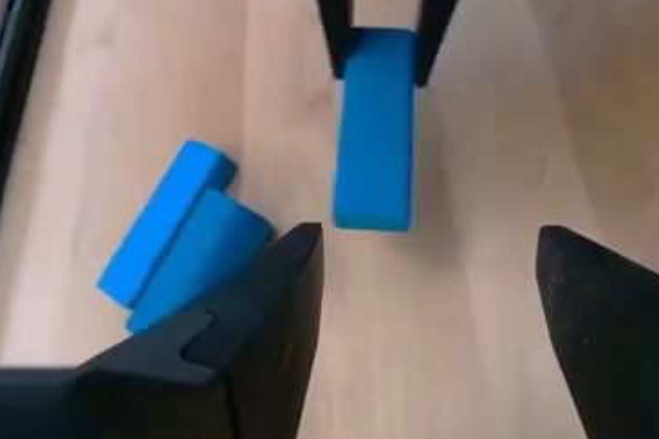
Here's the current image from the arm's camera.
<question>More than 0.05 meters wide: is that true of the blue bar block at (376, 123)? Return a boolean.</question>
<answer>False</answer>
